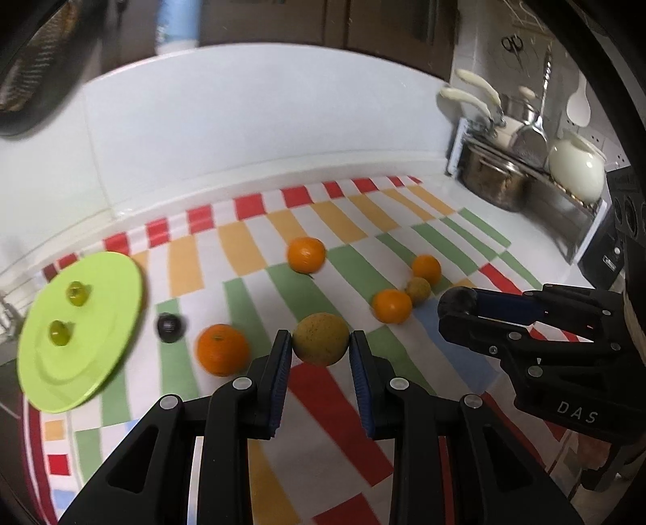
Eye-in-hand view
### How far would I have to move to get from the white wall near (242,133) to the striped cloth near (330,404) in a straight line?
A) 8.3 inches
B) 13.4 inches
B

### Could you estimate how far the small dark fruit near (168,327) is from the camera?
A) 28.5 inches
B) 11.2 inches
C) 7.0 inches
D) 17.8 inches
C

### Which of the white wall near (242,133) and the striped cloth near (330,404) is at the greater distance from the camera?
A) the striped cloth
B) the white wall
B

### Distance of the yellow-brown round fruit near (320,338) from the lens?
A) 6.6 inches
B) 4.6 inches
B

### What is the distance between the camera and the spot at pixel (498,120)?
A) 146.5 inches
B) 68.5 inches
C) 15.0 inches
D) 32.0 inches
C

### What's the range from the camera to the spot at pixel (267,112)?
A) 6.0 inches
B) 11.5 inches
B

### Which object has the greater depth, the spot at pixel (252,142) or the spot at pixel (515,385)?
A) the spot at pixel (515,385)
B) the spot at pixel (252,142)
B

